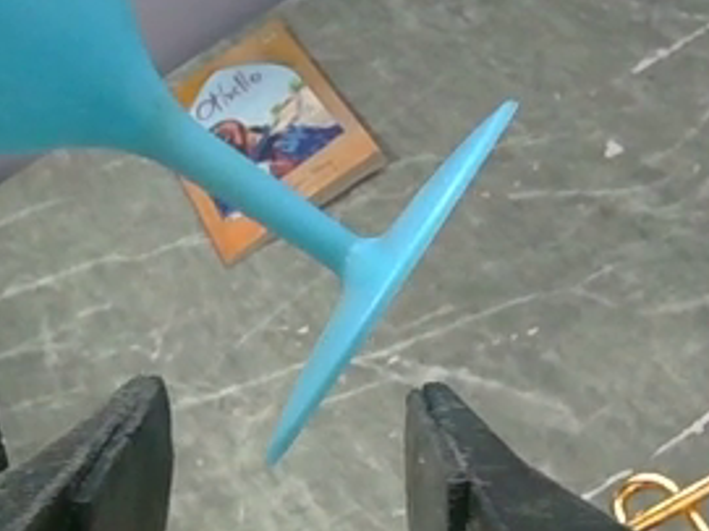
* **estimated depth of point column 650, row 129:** 638mm
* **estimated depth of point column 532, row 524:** 92mm
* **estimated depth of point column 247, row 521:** 576mm
